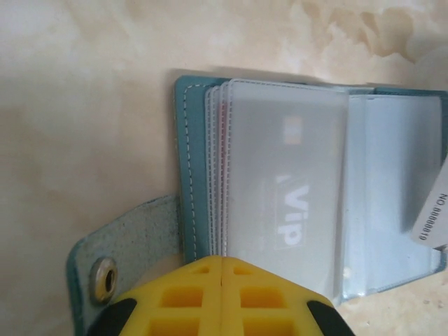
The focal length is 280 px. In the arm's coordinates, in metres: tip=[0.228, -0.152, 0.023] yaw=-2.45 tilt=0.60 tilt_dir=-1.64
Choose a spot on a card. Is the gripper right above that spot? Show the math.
Card: pixel (434, 219)
Spot straight below the gripper: (206, 258)
Error right in the picture ≈ 0.109 m
Error up in the picture ≈ 0.010 m
Picture right, in the arm's axes = (cos(yaw), sin(yaw)) = (cos(-2.45), sin(-2.45)) = (-0.770, -0.638)
Picture up, in the arm's axes = (-sin(yaw), cos(yaw)) = (0.638, -0.770)
Move = error right × picture right + error up × picture up = 0.109 × (-0.770, -0.638) + 0.010 × (0.638, -0.770) = (-0.078, -0.077) m
Target = tip + move = (0.228, -0.152) + (-0.078, -0.077) = (0.150, -0.229) m
Distance to move = √((-0.078)² + (-0.077)²) = 0.110 m
Lined up (within 0.02 m)? 0.110 ≥ 0.02, so no
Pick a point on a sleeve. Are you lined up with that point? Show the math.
Sleeve: pixel (392, 176)
Spot straight below the gripper: (206, 258)
Error right in the picture ≈ 0.093 m
Error up in the picture ≈ 0.031 m
Picture right, in the arm's axes = (cos(yaw), sin(yaw)) = (cos(-2.45), sin(-2.45)) = (-0.770, -0.638)
Picture up, in the arm's axes = (-sin(yaw), cos(yaw)) = (0.638, -0.770)
Move = error right × picture right + error up × picture up = 0.093 × (-0.770, -0.638) + 0.031 × (0.638, -0.770) = (-0.052, -0.083) m
Target = tip + move = (0.228, -0.152) + (-0.052, -0.083) = (0.176, -0.235) m
Distance to move = √((-0.052)² + (-0.083)²) = 0.098 m
Lined up (within 0.02 m)? 0.098 ≥ 0.02, so no
